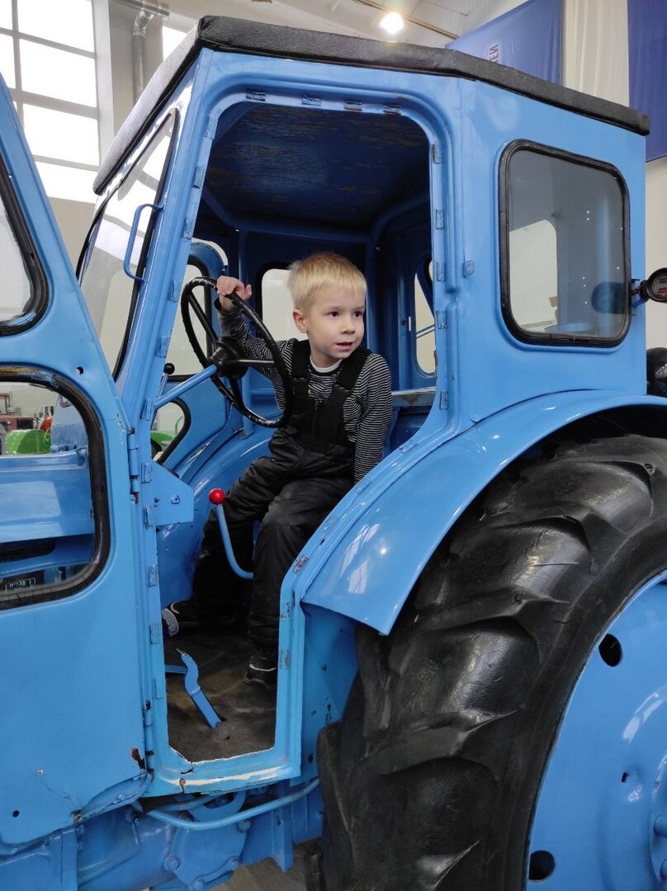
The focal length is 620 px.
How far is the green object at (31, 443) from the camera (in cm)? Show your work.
Opposite edges: (5, 442), (51, 441)
Actual span ~ 17.2 cm
Apparent span = sqrt((51 - 5)**2 + (442 - 441)**2) = 46 px
Depth = focal length * actual span / apparent span = 620 * 17.2 / 46 = 231.8 cm
